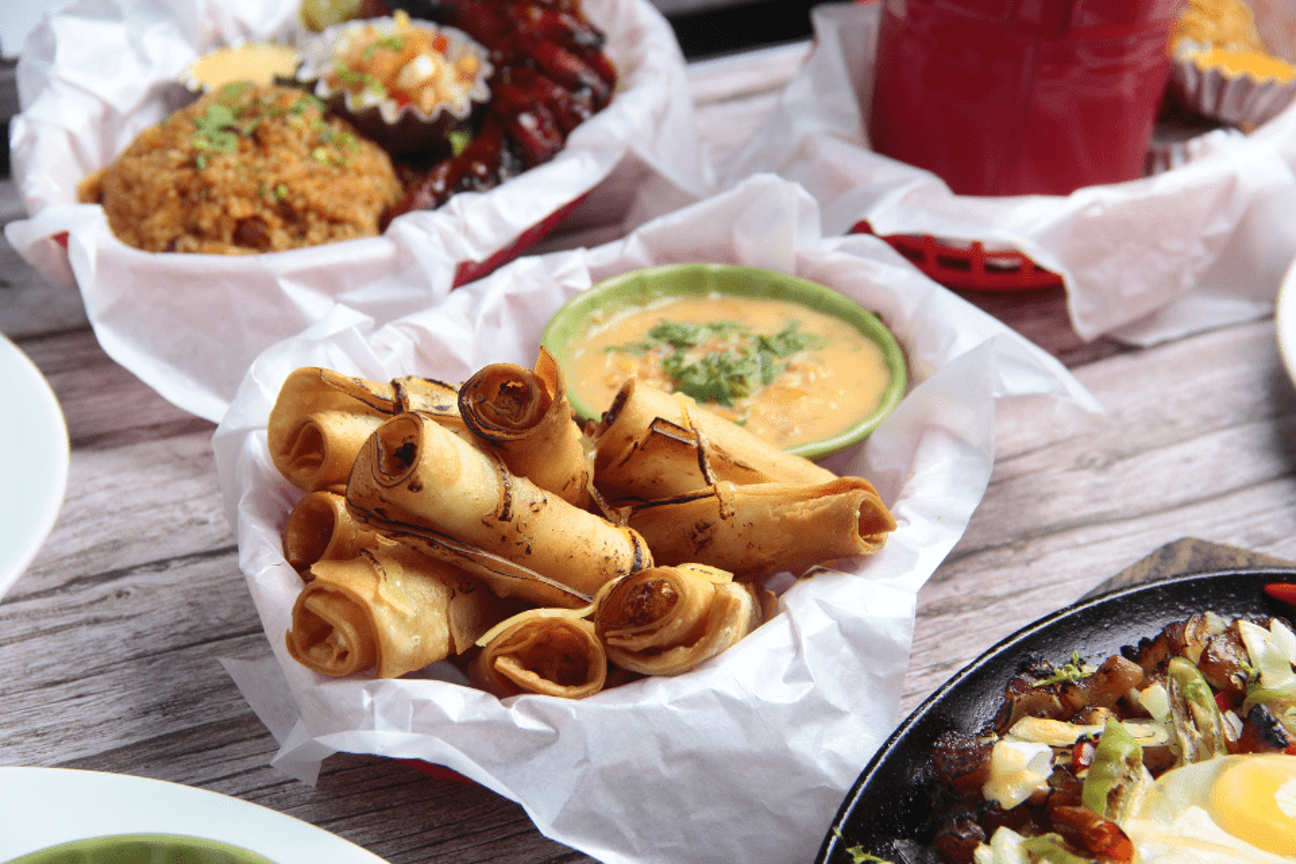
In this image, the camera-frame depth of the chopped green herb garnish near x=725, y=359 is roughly 20 in.
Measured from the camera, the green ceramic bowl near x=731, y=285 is 21 in away.
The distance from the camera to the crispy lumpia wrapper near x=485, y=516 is 15 in.
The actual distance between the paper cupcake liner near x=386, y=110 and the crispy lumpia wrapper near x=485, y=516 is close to 11 in.
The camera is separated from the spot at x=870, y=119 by 25 in.
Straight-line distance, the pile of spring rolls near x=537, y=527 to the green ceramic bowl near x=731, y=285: 7 in.
